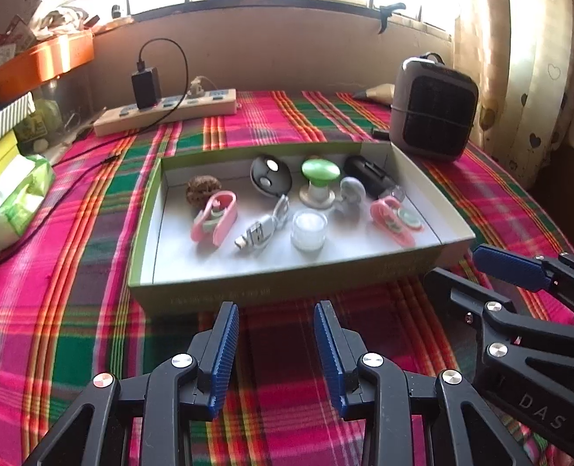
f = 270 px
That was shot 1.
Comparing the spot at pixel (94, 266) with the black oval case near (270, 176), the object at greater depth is the black oval case near (270, 176).
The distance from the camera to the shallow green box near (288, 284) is 0.15m.
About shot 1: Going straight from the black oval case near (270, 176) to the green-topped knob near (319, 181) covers 0.05m.
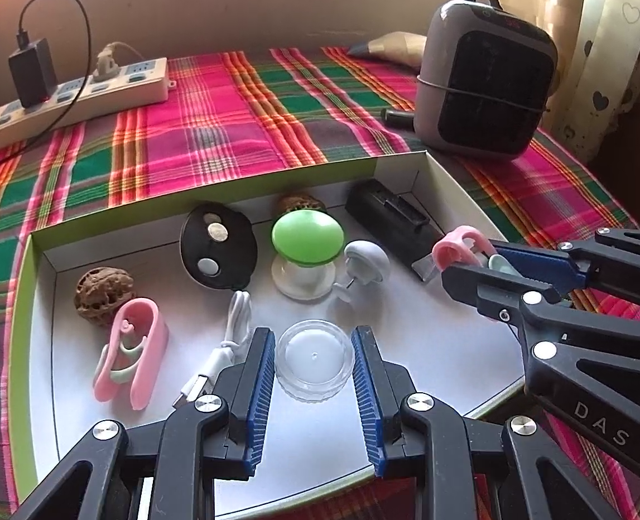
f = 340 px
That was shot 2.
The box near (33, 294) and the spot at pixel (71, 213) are 0.08m apart.
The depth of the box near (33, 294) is 0.12m.
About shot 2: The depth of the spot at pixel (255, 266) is 0.17m.
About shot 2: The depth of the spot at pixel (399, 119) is 0.29m.
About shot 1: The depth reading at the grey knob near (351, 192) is 0.23m.
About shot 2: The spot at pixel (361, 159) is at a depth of 0.19m.
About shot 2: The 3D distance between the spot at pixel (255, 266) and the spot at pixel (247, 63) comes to 0.32m.
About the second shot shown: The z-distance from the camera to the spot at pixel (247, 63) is 0.37m.
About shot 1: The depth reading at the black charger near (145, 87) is 0.35m.
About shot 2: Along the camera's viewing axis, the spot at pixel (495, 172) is 0.27m out.
